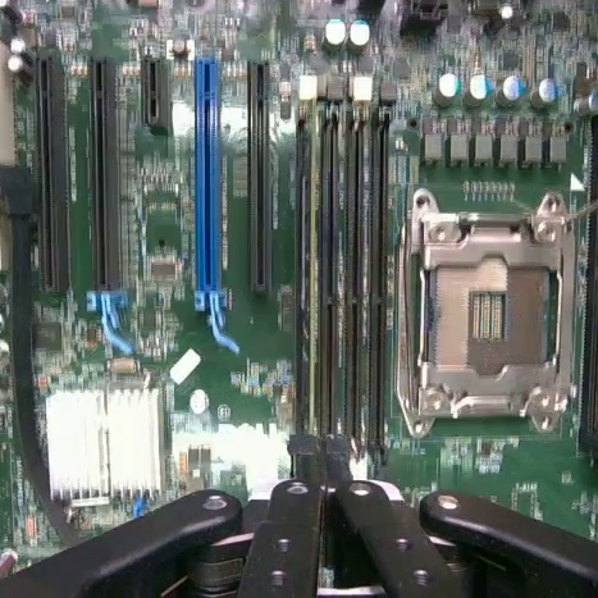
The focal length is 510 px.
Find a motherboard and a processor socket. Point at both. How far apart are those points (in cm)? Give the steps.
Motherboard: at (306, 191), depth ≈ 20.6 cm
Processor socket: at (483, 278), depth ≈ 21.0 cm
Offset across the image ≈ 8.2 cm
Depth offset = 21.0 − 20.6 = 0.4 cm
Distance = √(offset across the image² + depth offset²) = √(8.2² + 0.4²) = 8.2 cm
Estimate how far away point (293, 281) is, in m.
0.21
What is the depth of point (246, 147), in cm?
20.5
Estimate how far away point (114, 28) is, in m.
0.20
